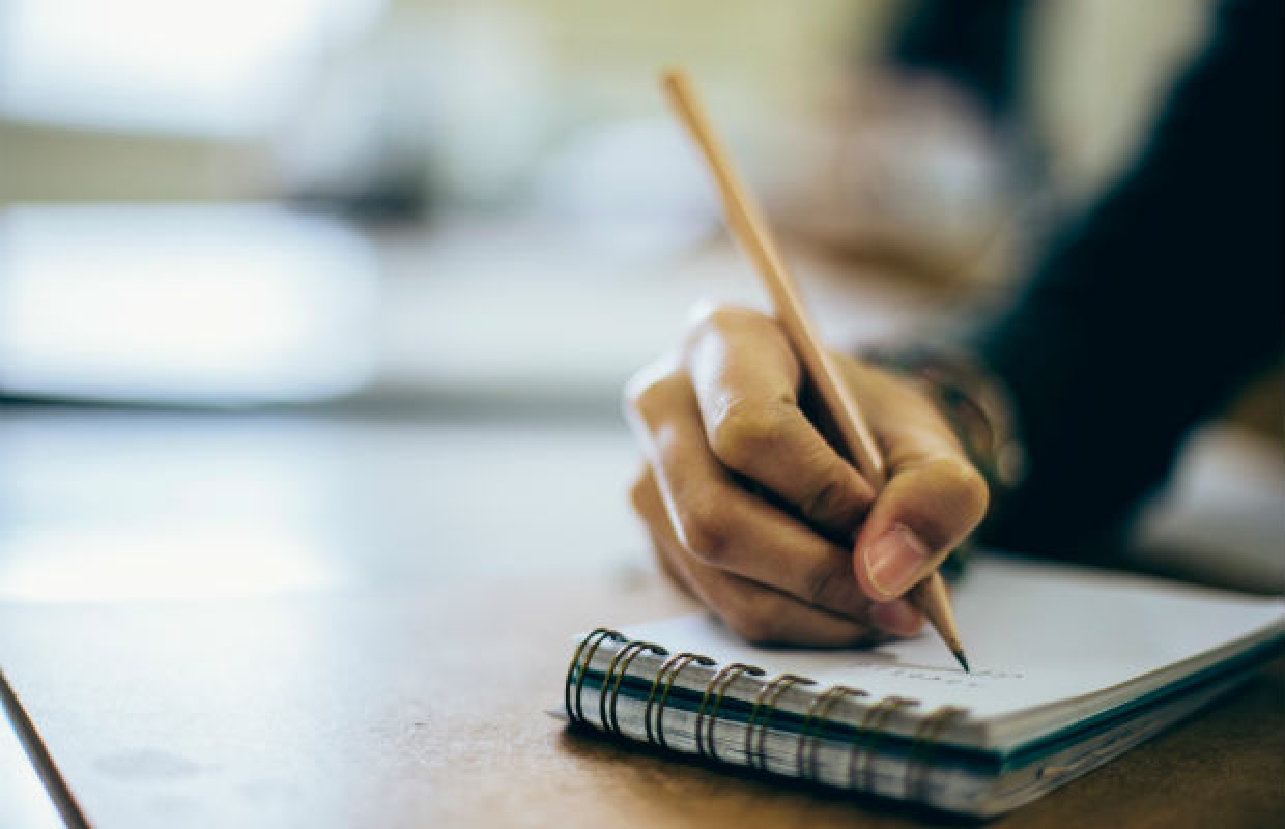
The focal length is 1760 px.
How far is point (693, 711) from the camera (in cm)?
39.0
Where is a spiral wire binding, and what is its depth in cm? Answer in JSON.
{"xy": [759, 711], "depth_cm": 38.2}
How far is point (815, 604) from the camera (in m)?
0.430
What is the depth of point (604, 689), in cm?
40.2
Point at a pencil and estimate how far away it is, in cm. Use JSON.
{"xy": [798, 330], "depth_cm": 45.9}
